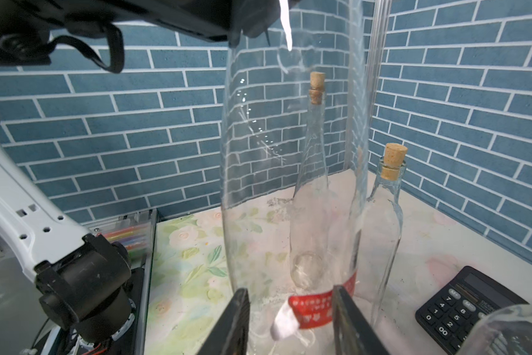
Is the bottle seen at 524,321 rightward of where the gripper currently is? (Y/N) Y
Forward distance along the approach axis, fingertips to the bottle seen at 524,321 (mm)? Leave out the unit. 26
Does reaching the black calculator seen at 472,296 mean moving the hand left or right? right
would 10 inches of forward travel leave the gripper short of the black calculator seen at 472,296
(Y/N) N
